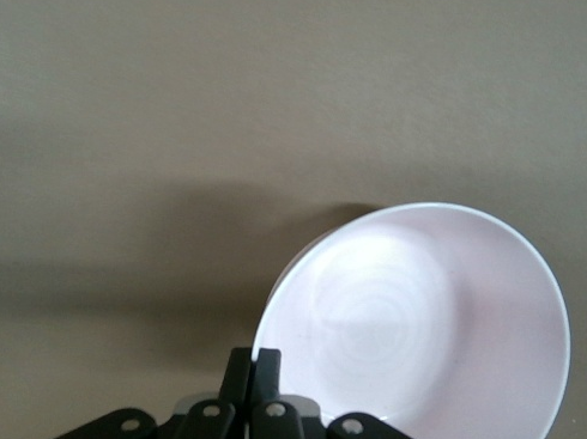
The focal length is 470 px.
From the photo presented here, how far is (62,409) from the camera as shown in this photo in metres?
0.270

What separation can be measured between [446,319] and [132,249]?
0.555ft

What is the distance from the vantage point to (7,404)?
0.263 metres

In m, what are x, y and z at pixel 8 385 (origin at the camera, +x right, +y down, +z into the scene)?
(-0.164, 0.096, 0.261)

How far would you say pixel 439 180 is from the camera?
28.8 centimetres

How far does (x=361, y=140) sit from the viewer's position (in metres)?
0.275

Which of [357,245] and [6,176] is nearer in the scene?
[357,245]

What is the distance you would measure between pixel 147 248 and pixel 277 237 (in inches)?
2.91

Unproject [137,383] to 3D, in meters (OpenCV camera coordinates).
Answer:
(-0.094, 0.098, 0.275)

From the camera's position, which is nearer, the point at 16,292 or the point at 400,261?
the point at 400,261

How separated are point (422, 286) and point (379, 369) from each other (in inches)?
1.64

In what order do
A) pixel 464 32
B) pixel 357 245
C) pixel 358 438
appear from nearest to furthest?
pixel 358 438 → pixel 357 245 → pixel 464 32

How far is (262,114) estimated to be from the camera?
0.854ft

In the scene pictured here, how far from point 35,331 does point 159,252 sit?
0.083m

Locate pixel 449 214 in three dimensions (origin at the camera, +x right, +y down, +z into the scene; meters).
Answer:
(0.058, -0.002, 0.173)

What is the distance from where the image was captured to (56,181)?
0.809ft

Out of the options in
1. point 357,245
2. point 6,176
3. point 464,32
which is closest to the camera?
point 357,245

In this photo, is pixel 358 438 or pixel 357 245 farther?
pixel 357 245

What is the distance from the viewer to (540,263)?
0.171 m

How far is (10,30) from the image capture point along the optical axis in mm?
231

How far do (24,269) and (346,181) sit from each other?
0.187 meters

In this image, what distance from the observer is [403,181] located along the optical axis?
0.284m

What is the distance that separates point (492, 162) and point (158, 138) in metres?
0.203
